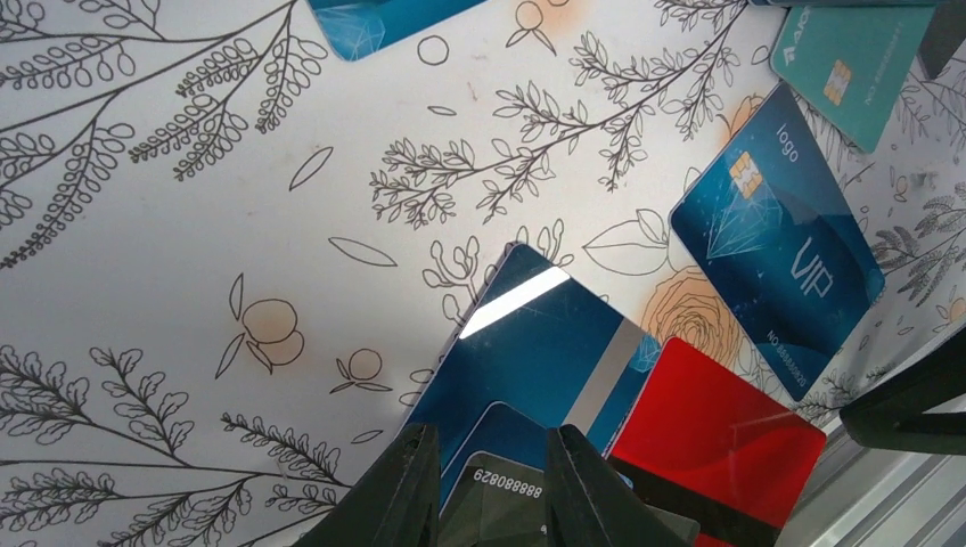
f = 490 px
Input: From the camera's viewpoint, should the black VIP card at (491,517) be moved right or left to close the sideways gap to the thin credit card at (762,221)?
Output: Right
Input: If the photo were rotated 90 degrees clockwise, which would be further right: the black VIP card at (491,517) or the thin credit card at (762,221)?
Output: The thin credit card
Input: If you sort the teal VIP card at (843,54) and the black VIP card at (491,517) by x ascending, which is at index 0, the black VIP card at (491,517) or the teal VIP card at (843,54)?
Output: The black VIP card
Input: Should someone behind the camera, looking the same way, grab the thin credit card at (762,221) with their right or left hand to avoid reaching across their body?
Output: Right
